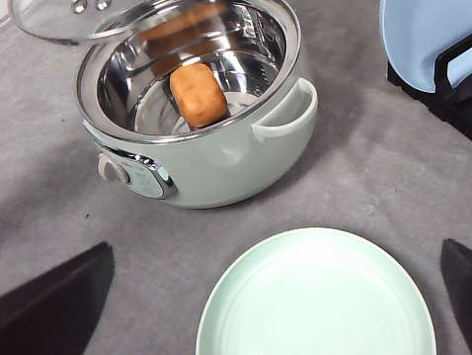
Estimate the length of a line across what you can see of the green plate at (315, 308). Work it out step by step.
Real size ≈ 19.4 cm
Edge pixels: (204, 307), (427, 307)
Size in pixels = 427 - 204 = 223 px
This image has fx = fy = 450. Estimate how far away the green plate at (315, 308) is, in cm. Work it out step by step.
Distance from the camera = focal length * real size / size in pixels = 450 * 19.4 / 223 = 39.1 cm
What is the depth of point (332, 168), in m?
0.50
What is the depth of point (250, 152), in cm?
42.0
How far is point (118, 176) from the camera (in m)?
0.44
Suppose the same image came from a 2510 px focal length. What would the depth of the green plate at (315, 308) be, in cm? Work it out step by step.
Distance from the camera = focal length * real size / size in pixels = 2510 * 19.4 / 223 = 218.4 cm
